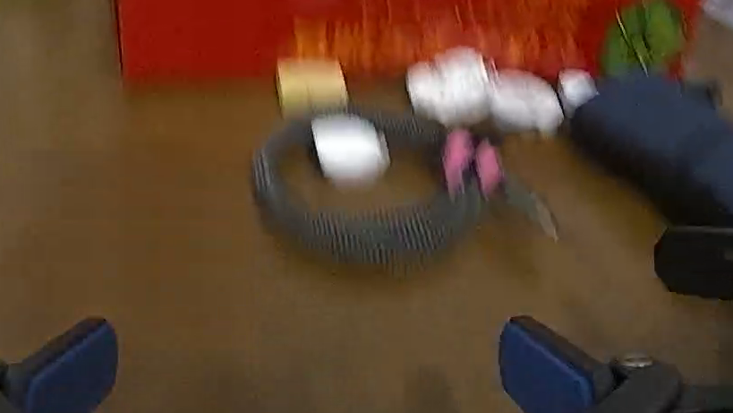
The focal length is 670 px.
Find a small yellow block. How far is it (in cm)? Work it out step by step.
Pixel: (312, 83)
Edges: (277, 89), (344, 79)
Size in pixels = √((344 - 277)² + (89 - 79)²) = 68 px
Physical size ≈ 3.3 cm
Depth = focal length × physical size / size in pixels = 670 × 3.3 / 68 = 32.5 cm
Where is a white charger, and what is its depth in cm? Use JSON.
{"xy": [346, 149], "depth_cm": 27.1}
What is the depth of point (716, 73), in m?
0.404
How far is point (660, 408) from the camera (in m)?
0.079
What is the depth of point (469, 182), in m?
0.255
